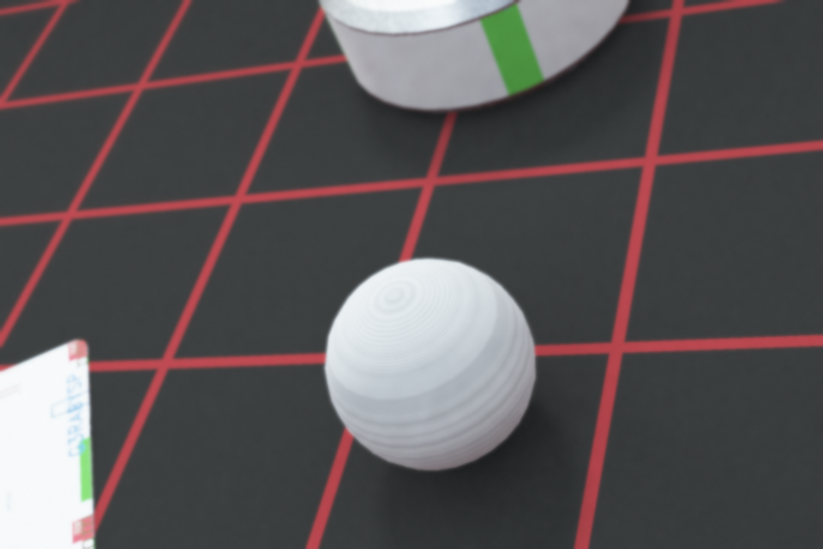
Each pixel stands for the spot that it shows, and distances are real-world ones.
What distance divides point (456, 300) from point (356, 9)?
4.83 inches

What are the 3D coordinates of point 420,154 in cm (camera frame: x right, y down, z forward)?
(0.2, -3.2, 35.8)

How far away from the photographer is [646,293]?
29.7 centimetres

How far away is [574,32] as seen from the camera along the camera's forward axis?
35.0cm

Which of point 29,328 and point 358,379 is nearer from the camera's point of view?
point 358,379

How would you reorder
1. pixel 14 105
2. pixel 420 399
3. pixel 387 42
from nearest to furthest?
pixel 420 399 → pixel 387 42 → pixel 14 105

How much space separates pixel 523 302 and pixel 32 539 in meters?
0.126

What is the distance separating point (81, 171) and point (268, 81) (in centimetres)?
6.4

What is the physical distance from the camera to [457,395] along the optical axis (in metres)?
0.254

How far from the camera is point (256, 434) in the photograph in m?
0.309

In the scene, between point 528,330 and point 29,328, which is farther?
point 29,328

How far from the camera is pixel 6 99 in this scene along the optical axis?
459mm

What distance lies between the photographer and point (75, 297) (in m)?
0.369

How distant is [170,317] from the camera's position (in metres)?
0.348

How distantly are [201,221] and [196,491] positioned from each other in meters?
0.094

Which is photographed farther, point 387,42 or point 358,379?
point 387,42

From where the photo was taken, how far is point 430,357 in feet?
0.832

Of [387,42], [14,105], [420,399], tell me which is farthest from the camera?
[14,105]

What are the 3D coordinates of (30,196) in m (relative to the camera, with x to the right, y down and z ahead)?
(-0.117, -0.024, 0.412)

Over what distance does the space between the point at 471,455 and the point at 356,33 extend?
137 millimetres

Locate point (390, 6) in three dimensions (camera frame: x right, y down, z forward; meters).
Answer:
(-0.005, -0.069, 0.347)

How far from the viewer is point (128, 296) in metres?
0.361
